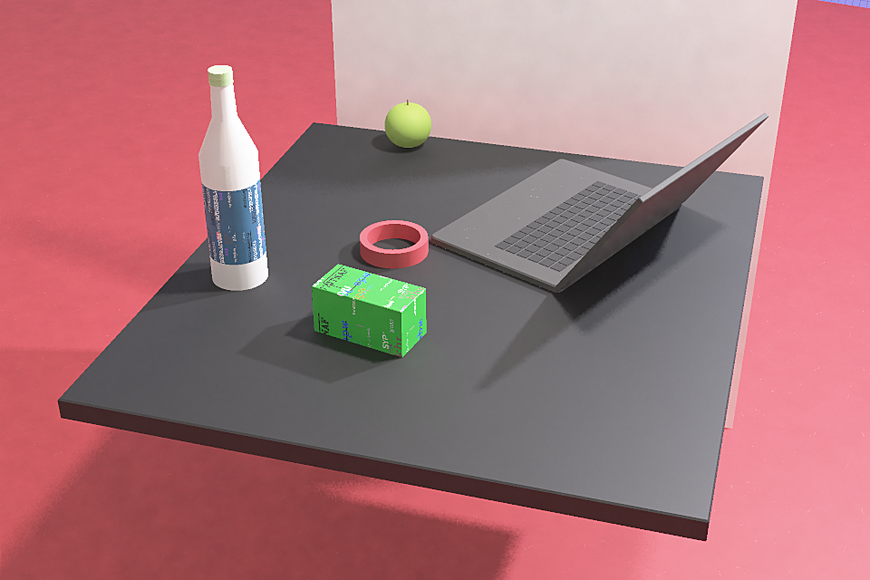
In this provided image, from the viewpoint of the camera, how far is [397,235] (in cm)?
181.1

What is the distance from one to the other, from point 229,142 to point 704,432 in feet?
2.252

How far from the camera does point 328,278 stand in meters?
1.586

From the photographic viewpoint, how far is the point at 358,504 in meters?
2.229

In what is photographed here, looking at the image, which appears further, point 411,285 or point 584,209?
point 584,209

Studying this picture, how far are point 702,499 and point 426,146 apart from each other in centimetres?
93.1

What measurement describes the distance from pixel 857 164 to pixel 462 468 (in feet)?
7.784

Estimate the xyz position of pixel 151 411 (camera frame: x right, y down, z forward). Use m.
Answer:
(-0.330, 0.142, 1.462)

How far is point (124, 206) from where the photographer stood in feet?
10.509

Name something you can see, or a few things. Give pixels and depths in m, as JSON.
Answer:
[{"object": "box", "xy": [369, 310], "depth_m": 1.543}, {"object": "bottle", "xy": [231, 192], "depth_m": 1.615}]

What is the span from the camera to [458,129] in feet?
7.390

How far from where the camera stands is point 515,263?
1.728m

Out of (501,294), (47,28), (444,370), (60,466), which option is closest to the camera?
(444,370)

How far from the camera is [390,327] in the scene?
5.052 ft

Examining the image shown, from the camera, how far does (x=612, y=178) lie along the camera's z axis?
6.391ft

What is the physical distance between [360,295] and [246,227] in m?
0.204

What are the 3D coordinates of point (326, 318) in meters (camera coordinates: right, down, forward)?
(-0.137, 0.036, 1.585)

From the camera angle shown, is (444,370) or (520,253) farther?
(520,253)
